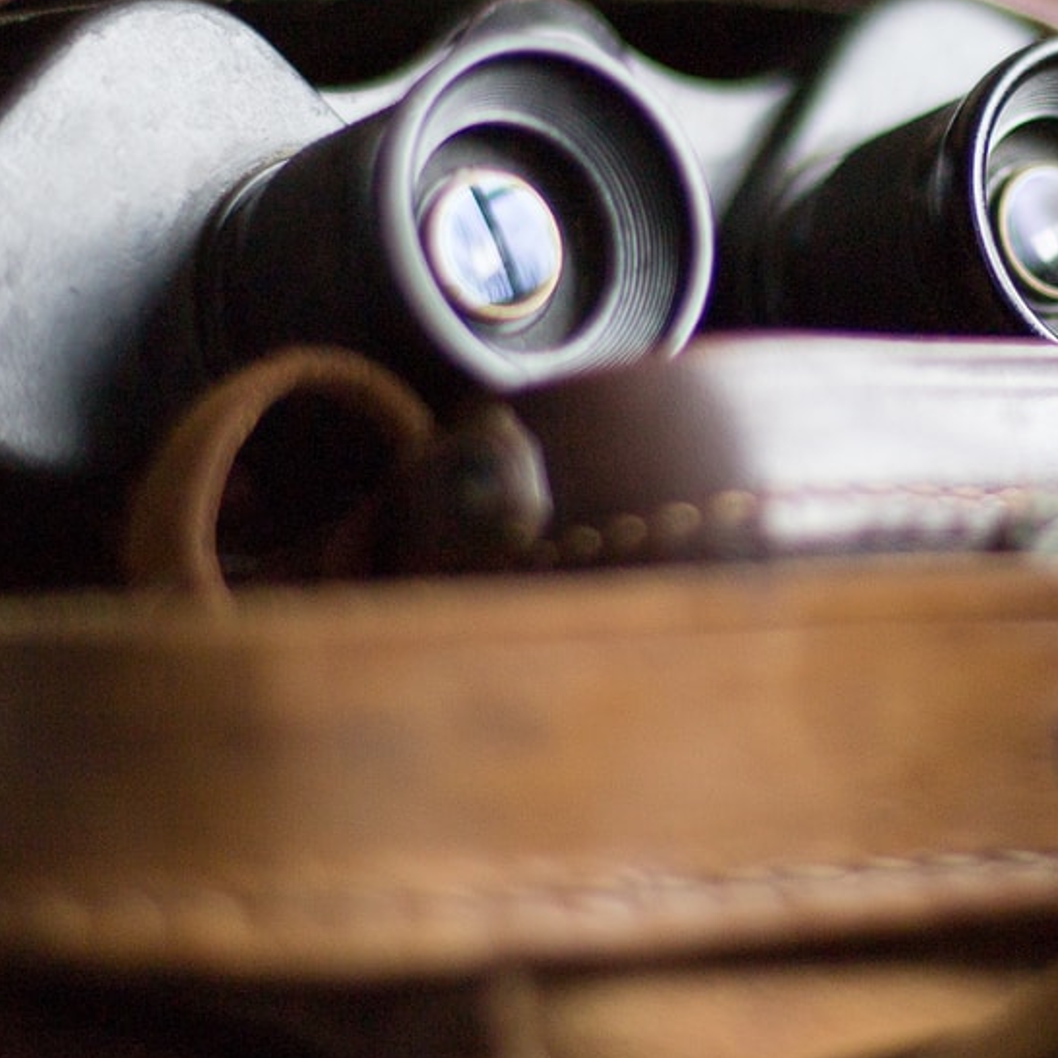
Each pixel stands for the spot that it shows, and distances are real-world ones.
the spot at <533, 843> distance from the spot at <661, 1008>:
1.9 centimeters.
depth reading for the binoculars located at <421, 225>:
37.4 centimeters.
depth of the strap loop located at <225, 436>:
34.8 centimeters.
the binocular lens located at <481, 225> vs the brown leather case located at <611, 731> depth delta:
5.3 centimeters.
the spot at <824, 766> camera distance:
33.4 centimeters.
